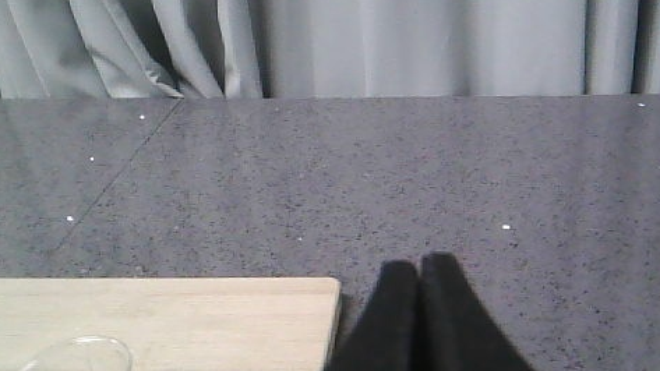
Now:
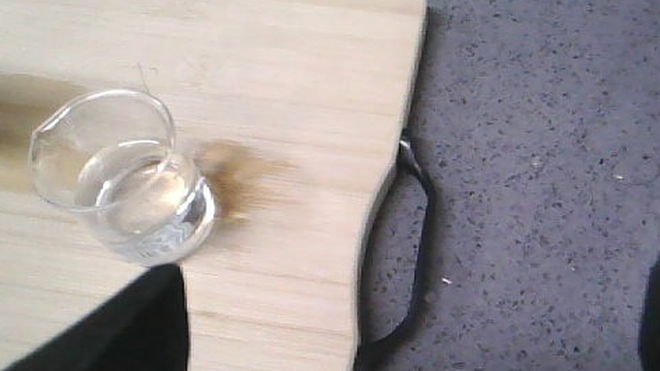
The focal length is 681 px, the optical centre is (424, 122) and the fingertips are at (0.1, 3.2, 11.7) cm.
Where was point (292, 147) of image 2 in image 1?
out of view
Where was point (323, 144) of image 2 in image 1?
out of view
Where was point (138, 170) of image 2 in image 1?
out of view
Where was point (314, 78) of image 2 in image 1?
[245, 349]
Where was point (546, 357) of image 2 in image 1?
out of view
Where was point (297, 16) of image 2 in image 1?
[232, 305]
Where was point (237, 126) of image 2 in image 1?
out of view
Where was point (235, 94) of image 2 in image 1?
[175, 368]
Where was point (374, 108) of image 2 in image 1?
[296, 365]
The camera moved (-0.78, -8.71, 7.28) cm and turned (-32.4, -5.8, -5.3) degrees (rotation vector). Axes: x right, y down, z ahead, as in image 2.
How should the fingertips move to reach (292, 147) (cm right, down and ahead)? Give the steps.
Match in image 1: out of view, so can't triangulate
Depth ≈ 30.3 cm
Right of the camera = (x − centre x) × depth ÷ focal length = (292 − 424) × 30.3 ÷ 681 = -5.9 cm
Down from the camera = (y − centre y) × depth ÷ focal length = (147 − 122) × 30.3 ÷ 681 = 1.1 cm
Offset = (right, down, depth) − fingertips = (-5.9, 1.1, 30.3) − (0.1, 3.2, 11.7) = (-6.0, -2.1, 18.6) cm
Between the fingers? no
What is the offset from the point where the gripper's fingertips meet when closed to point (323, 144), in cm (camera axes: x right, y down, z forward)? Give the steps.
Match in image 1: out of view, so can't triangulate
Depth ≈ 30.4 cm
Right of the camera = (x − centre x) × depth ÷ focal length = (323 − 424) × 30.4 ÷ 681 = -4.5 cm
Down from the camera = (y − centre y) × depth ÷ focal length = (144 − 122) × 30.4 ÷ 681 = 1.0 cm
Offset = (right, down, depth) − fingertips = (-4.5, 1.0, 30.4) − (0.1, 3.2, 11.7) = (-4.6, -2.2, 18.7) cm
Between the fingers? no
